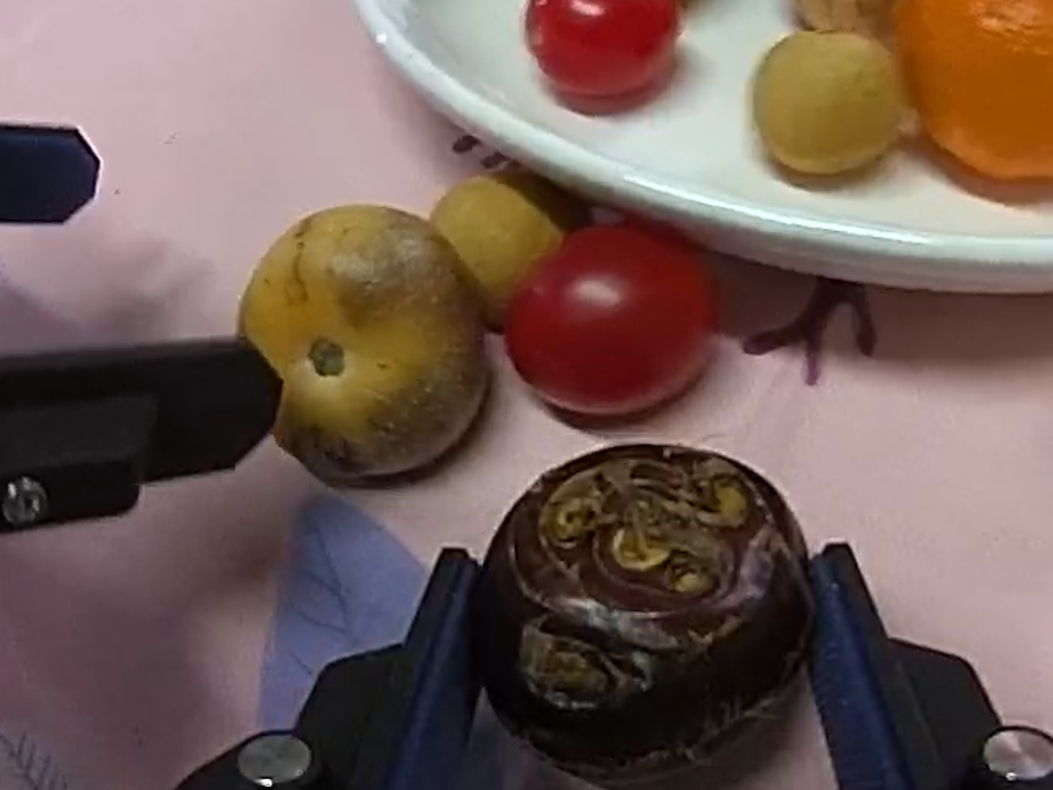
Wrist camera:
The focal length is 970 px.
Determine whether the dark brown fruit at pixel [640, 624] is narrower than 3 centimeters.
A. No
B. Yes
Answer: A. No
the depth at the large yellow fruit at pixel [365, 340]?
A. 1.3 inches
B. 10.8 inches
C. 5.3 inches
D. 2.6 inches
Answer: C. 5.3 inches
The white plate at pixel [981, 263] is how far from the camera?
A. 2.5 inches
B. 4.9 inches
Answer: B. 4.9 inches
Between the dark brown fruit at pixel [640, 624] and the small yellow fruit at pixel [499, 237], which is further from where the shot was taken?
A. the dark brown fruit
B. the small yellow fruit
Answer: B. the small yellow fruit
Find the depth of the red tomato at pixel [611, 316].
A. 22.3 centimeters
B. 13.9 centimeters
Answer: B. 13.9 centimeters
